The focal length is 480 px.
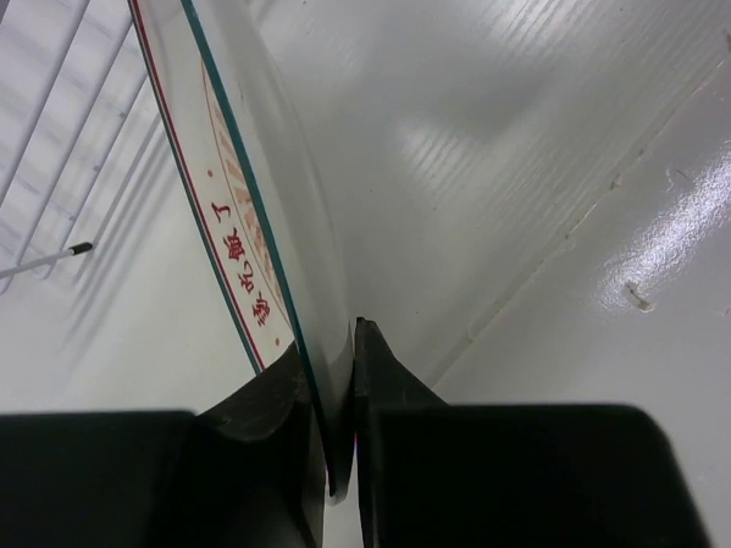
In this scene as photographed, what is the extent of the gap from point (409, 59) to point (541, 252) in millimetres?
109

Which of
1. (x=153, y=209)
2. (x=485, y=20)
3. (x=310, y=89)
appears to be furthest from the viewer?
(x=153, y=209)

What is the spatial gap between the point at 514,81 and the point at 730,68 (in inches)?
3.36

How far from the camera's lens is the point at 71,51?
0.260 meters

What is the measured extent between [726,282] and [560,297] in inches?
2.65

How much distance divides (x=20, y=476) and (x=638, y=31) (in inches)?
9.76

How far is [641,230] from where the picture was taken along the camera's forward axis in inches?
8.16

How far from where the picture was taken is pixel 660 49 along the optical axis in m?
0.199

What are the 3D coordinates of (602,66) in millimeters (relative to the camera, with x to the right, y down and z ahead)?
(103, -90, 205)

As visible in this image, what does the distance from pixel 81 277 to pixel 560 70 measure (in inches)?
10.89

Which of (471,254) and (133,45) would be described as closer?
(471,254)

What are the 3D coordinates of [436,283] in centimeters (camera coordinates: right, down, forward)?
(3.4, 0.5, 23.2)

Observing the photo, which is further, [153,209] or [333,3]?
[153,209]

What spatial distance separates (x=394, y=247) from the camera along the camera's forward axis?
0.234 meters

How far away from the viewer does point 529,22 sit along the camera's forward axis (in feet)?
0.686

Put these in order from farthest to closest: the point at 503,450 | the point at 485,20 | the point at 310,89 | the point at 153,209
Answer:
the point at 153,209 > the point at 310,89 > the point at 485,20 > the point at 503,450

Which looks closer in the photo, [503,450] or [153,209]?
[503,450]

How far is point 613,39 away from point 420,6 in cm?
8.6

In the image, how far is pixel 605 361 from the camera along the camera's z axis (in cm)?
21.7

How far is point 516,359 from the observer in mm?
226

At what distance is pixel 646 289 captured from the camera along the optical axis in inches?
8.25

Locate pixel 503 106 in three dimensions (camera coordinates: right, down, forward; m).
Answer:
(0.063, -0.076, 0.216)

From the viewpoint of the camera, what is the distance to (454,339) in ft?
0.765
